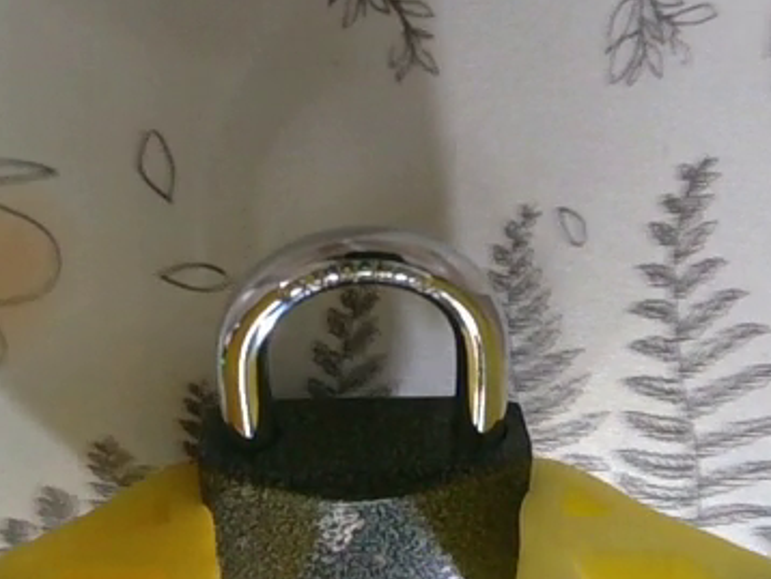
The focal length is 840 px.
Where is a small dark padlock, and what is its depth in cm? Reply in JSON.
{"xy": [365, 513], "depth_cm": 8.0}
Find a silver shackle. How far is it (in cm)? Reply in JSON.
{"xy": [337, 259], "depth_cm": 7.9}
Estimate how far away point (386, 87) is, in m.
0.079
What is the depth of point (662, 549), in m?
0.071
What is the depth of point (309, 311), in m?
0.087
